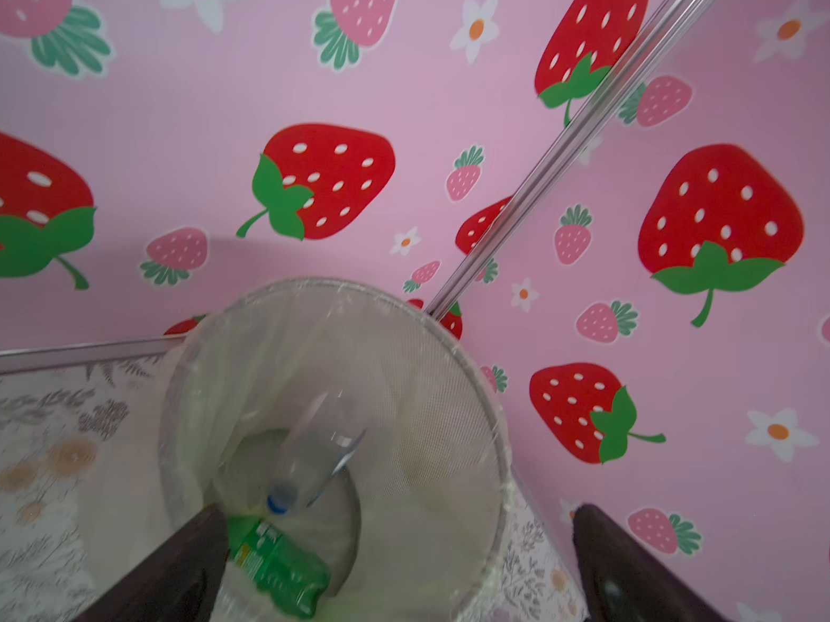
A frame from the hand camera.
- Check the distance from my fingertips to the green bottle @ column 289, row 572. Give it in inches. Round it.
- 14 inches
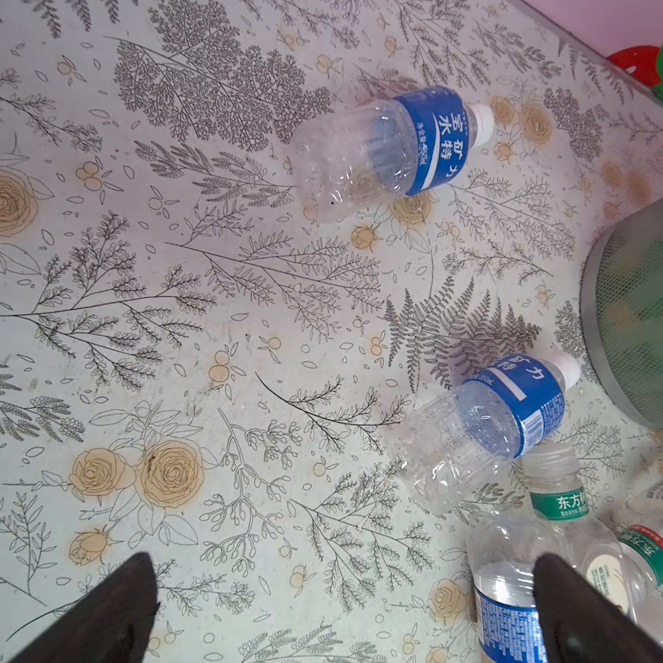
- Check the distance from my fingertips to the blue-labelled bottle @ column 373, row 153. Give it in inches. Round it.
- 9 inches
